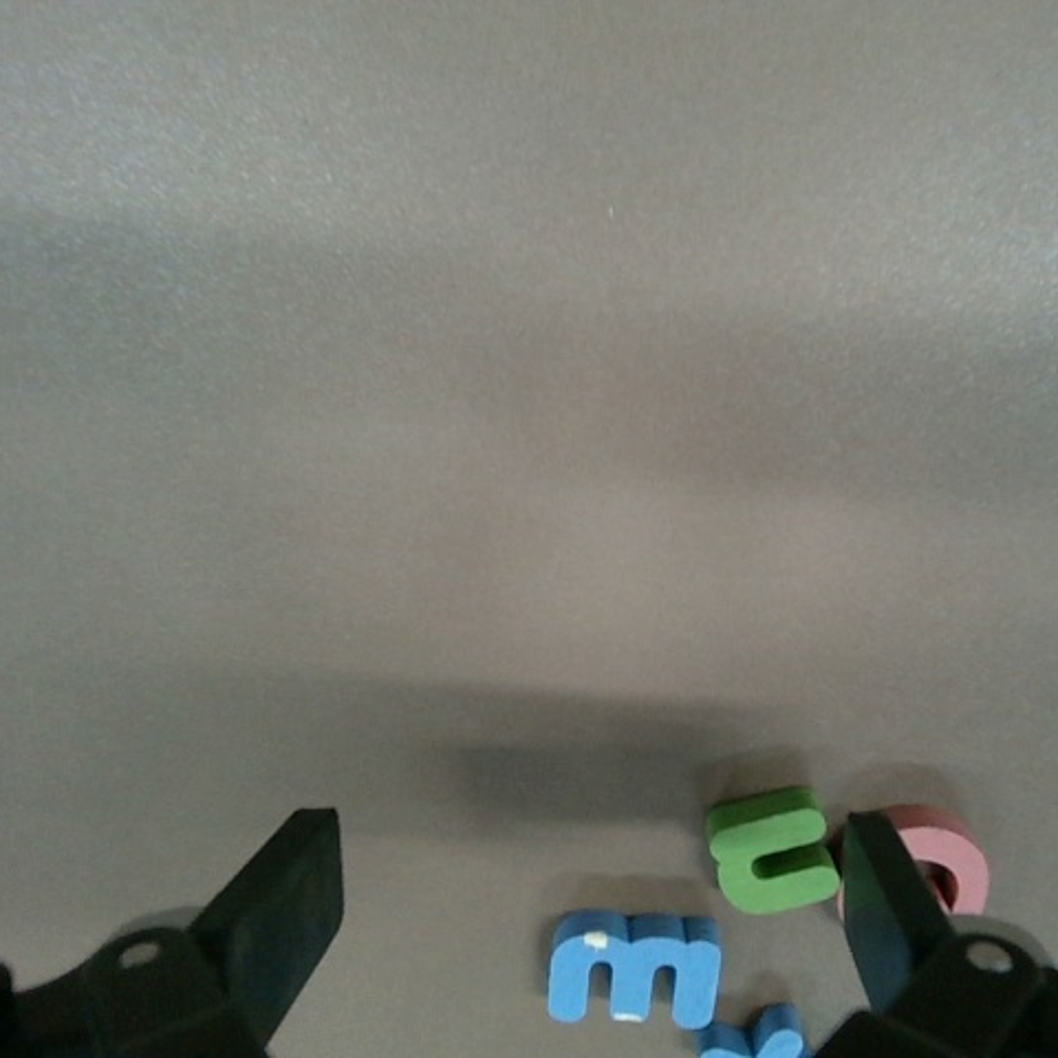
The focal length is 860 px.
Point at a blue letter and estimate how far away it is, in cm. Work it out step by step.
Position in the image: (635, 946)
Edges: (552, 964), (717, 973)
Size in pixels = √((717 − 552)² + (973 − 964)²) = 165 px
Real size ≈ 3.5 cm
Depth = focal length × real size ÷ size in pixels = 860 × 3.5 ÷ 165 = 18.2 cm
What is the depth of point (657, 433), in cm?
15.7
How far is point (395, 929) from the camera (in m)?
0.187
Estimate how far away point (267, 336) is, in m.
0.151
